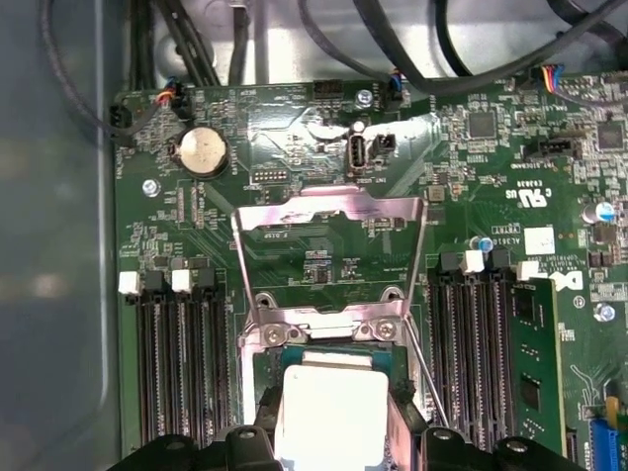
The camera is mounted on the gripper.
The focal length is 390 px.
The distance from the camera to the green motherboard at x=324, y=146 is 17.3 cm.
Seen from the camera, the surface at x=441, y=453 lies at a depth of 9.3 cm.
Comparing the surface at x=375, y=352 with the surface at x=28, y=389, the object at greater depth is the surface at x=375, y=352.
